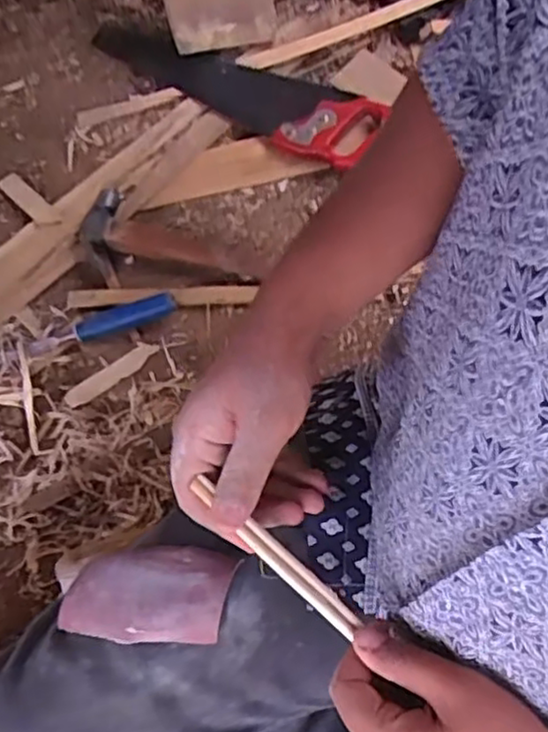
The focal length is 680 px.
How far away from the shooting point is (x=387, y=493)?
1.271 feet

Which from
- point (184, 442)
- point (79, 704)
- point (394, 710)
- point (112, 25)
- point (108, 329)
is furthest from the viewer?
point (112, 25)

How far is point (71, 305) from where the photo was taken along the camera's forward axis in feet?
2.678

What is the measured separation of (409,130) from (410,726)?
32.3cm

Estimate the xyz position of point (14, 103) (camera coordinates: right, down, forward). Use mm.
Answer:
(-306, -308, 963)

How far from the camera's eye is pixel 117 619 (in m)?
0.434

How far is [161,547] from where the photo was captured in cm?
46.5

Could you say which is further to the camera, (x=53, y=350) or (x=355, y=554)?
(x=53, y=350)

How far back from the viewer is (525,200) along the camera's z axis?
0.248 m

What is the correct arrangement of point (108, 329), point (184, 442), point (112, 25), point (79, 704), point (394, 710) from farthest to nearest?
1. point (112, 25)
2. point (108, 329)
3. point (79, 704)
4. point (184, 442)
5. point (394, 710)

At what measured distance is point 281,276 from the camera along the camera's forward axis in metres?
0.392

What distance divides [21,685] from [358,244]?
0.337 m

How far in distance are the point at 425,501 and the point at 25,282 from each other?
0.626 meters

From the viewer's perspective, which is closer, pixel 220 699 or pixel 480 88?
pixel 480 88

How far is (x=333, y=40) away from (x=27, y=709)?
0.819 meters

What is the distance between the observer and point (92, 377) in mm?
780

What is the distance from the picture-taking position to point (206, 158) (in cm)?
88.3

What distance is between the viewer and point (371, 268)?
0.405 meters

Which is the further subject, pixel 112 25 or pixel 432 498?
pixel 112 25

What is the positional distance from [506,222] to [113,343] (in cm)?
58.5

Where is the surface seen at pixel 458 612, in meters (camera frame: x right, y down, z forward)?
(0.091, 0.122, 0.314)

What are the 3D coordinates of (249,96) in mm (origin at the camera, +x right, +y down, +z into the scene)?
(-22, -325, 933)

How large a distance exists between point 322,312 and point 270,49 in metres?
0.647
